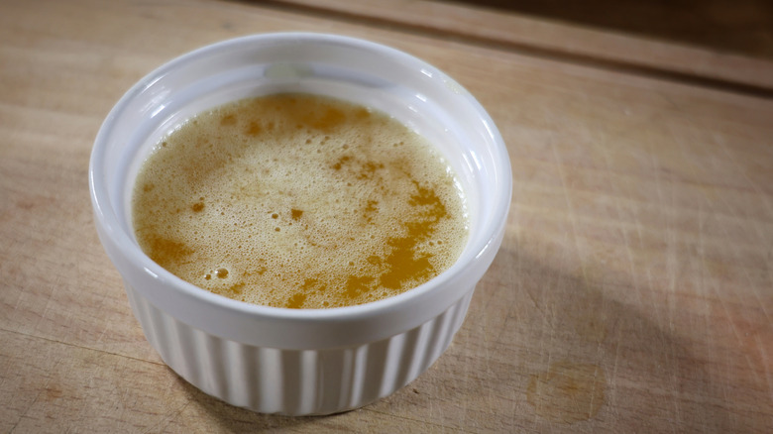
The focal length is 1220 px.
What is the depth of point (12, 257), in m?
0.286
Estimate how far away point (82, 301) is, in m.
0.279
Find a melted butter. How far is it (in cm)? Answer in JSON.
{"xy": [299, 204], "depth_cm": 27.2}
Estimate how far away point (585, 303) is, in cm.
29.1
